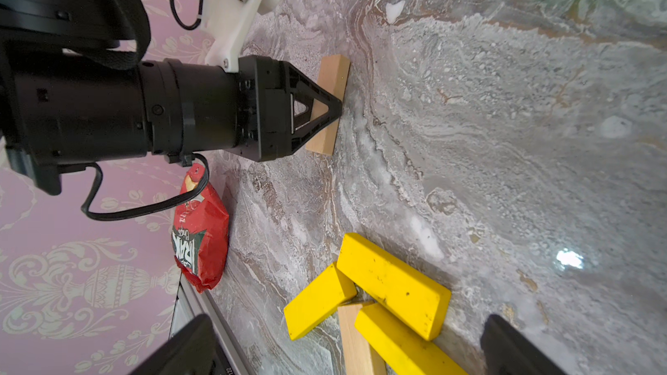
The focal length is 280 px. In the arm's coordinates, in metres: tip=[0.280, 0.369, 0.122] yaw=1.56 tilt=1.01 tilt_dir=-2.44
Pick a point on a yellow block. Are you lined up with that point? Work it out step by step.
Yellow block: at (411, 295)
Spot straight below the gripper: (475, 295)
Gap right in the picture ≈ -0.035 m
Gap up in the picture ≈ -0.002 m
Picture right, in the arm's axes = (cos(yaw), sin(yaw)) = (cos(1.56), sin(1.56)) = (0.011, 1.000)
Picture up, in the arm's axes = (-sin(yaw), cos(yaw)) = (-1.000, 0.011)
Move = gap right * picture right + gap up * picture up = -0.035 * (0.011, 1.000) + (-0.002) * (-1.000, 0.011) = (0.002, -0.035) m
New position = tip + move = (0.280, 0.369) + (0.002, -0.035) = (0.282, 0.334) m
Distance to move = sqrt(0.002^2 + (-0.035)^2) = 0.035 m
Lined up (within 0.02 m)? 0.035 >= 0.02, so no
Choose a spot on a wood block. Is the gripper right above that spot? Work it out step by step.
Wood block: at (332, 288)
Spot straight below the gripper: (475, 295)
Gap right in the picture ≈ -0.113 m
Gap up in the picture ≈ -0.007 m (measured parallel to the ground, though from here the point appears above the landing spot)
Picture right, in the arm's axes = (cos(yaw), sin(yaw)) = (cos(1.56), sin(1.56)) = (0.011, 1.000)
Picture up, in the arm's axes = (-sin(yaw), cos(yaw)) = (-1.000, 0.011)
Move = gap right * picture right + gap up * picture up = -0.113 * (0.011, 1.000) + (-0.007) * (-1.000, 0.011) = (0.006, -0.113) m
New position = tip + move = (0.280, 0.369) + (0.006, -0.113) = (0.286, 0.256) m
Distance to move = sqrt(0.006^2 + (-0.113)^2) = 0.113 m
Lined up (within 0.02 m)? 0.113 >= 0.02, so no
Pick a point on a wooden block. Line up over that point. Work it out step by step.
Wooden block: at (364, 366)
Spot straight below the gripper: (475, 295)
Gap right in the picture ≈ -0.080 m
Gap up in the picture ≈ -0.054 m
Picture right, in the arm's axes = (cos(yaw), sin(yaw)) = (cos(1.56), sin(1.56)) = (0.011, 1.000)
Picture up, in the arm's axes = (-sin(yaw), cos(yaw)) = (-1.000, 0.011)
Move = gap right * picture right + gap up * picture up = -0.080 * (0.011, 1.000) + (-0.054) * (-1.000, 0.011) = (0.053, -0.081) m
New position = tip + move = (0.280, 0.369) + (0.053, -0.081) = (0.333, 0.288) m
Distance to move = sqrt(0.053^2 + (-0.081)^2) = 0.097 m
Lined up before moving (within 0.02 m)? 0.097 >= 0.02, so no
